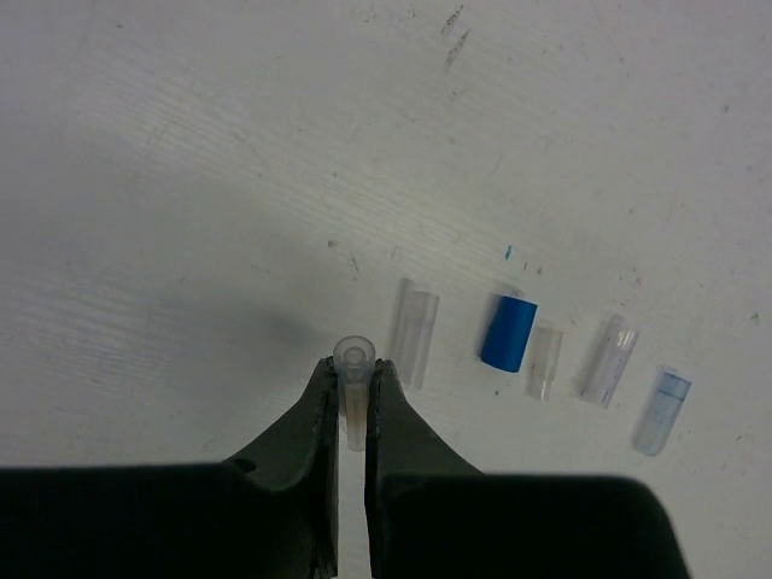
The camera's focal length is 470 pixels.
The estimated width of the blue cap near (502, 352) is 1.7cm.
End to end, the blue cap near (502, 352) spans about 3.1cm.
